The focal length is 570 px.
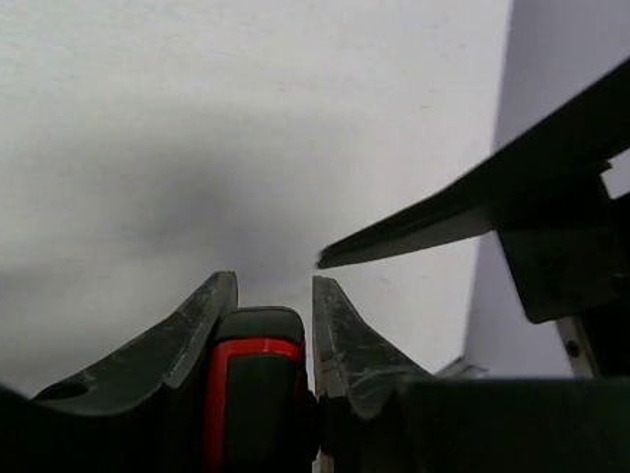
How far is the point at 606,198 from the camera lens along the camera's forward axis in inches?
7.22

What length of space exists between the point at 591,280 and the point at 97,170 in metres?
0.212

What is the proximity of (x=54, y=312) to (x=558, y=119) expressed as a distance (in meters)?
0.225

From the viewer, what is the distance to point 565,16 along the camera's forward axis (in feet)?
2.222

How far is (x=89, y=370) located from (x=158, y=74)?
0.740 ft

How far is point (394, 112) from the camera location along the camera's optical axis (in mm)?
477

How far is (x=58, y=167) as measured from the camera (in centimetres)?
24.8

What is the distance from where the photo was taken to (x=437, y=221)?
0.175 metres

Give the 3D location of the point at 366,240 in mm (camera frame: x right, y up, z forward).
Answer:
(16, -1, 180)

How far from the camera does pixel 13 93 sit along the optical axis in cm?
22.6

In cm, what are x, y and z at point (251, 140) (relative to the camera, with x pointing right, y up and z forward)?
(-3.8, 5.9, 34.5)

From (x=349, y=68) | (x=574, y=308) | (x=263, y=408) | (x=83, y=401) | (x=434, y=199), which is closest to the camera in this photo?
(x=83, y=401)

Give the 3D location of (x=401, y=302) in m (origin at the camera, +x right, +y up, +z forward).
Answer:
(0.084, -0.064, 0.561)

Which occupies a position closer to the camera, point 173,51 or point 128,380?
point 128,380

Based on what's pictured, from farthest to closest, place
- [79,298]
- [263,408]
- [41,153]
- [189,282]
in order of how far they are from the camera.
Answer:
1. [189,282]
2. [79,298]
3. [41,153]
4. [263,408]

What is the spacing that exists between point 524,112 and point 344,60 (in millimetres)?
400

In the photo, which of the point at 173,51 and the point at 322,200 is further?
the point at 322,200

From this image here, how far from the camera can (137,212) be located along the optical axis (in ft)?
0.943

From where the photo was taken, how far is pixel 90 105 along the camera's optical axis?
0.836ft

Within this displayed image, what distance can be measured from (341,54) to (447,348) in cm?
41.7

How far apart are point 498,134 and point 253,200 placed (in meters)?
0.488

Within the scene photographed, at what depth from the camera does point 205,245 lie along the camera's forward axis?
331mm

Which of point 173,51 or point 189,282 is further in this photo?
point 189,282
